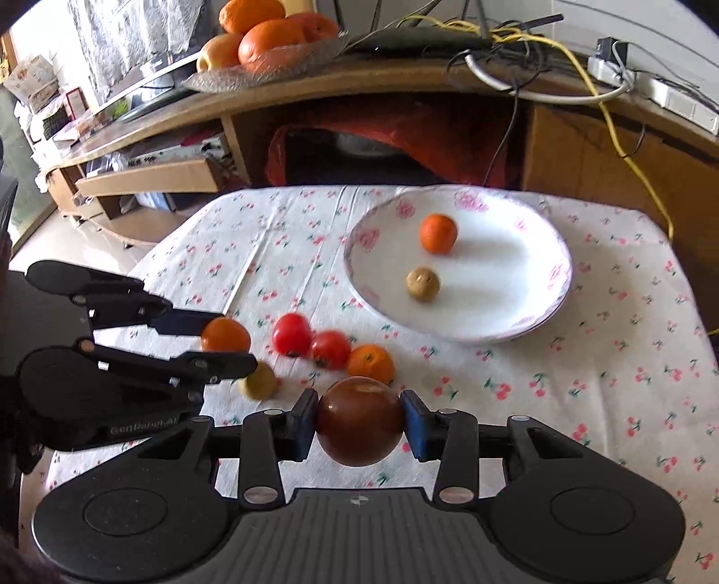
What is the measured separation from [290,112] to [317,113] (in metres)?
0.057

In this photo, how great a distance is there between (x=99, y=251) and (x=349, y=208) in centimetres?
126.2

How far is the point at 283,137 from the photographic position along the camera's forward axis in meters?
0.442

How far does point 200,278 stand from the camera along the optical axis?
0.314 meters

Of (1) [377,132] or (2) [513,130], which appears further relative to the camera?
(2) [513,130]

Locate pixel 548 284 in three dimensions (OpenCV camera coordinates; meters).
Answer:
(0.144, -0.025, 0.227)

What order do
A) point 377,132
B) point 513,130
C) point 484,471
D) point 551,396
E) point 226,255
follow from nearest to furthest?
point 484,471, point 551,396, point 226,255, point 377,132, point 513,130

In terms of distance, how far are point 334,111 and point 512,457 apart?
0.507 meters

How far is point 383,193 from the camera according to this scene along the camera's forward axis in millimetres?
351

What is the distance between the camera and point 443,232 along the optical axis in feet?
0.853

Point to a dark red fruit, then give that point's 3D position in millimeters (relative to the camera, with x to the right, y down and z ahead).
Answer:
(360, 427), at (0, 40, 117)

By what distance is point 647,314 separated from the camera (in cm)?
20.8

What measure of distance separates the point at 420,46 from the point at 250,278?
36.1 cm

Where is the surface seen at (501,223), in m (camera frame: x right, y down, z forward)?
(0.131, -0.088, 0.284)

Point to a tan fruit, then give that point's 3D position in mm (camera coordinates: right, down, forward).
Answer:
(259, 381), at (-68, 43, 212)

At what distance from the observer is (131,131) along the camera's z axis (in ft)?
1.308

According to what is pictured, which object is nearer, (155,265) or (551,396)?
(551,396)

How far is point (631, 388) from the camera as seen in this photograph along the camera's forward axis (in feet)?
0.582

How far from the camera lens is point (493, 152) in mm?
430
